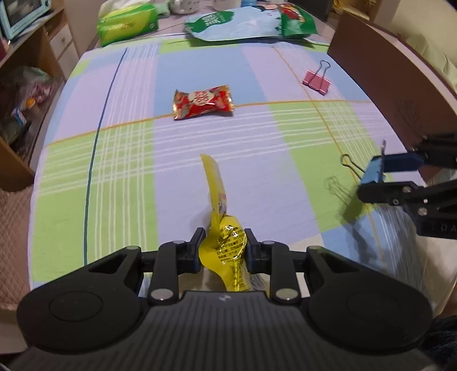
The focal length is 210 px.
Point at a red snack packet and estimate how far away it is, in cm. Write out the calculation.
Location: (202, 102)
Edge pixels: (172, 105), (232, 100)
Size in pixels = sqrt((232 - 172)^2 + (105 - 100)^2) = 60 px
Actual size ≈ 7.0 cm
Depth = focal length * actual size / size in pixels = 210 * 7.0 / 60 = 24.5 cm
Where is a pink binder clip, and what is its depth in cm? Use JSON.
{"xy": [316, 81], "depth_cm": 28.4}
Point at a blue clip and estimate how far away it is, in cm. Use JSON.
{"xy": [372, 171], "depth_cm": 16.0}
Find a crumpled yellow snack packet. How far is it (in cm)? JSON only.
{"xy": [226, 245], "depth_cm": 13.5}
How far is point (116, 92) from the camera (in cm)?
25.6
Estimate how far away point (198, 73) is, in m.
0.282
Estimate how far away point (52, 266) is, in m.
0.143
